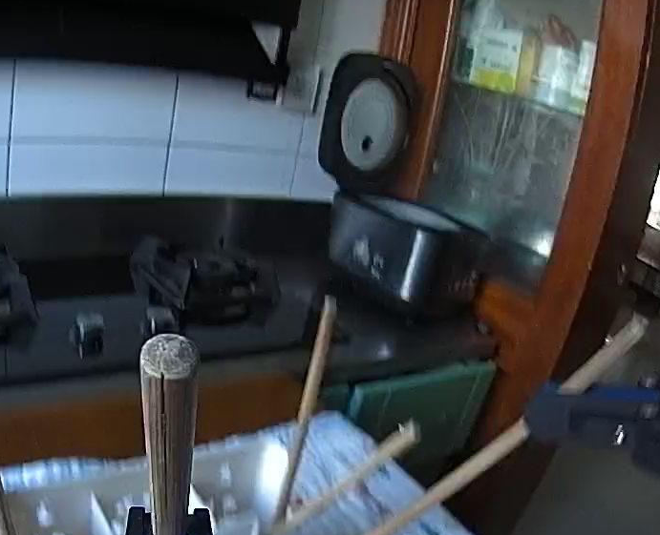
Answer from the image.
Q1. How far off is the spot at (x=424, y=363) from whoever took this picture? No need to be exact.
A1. Around 105cm.

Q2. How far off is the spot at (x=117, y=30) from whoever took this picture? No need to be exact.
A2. Around 98cm.

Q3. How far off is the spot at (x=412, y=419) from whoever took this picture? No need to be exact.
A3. Around 104cm.

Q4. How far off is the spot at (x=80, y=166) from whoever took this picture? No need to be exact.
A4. Around 107cm.

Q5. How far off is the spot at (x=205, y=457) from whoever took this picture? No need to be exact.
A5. Around 36cm.

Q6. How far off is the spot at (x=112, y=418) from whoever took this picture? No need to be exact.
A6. Around 60cm.

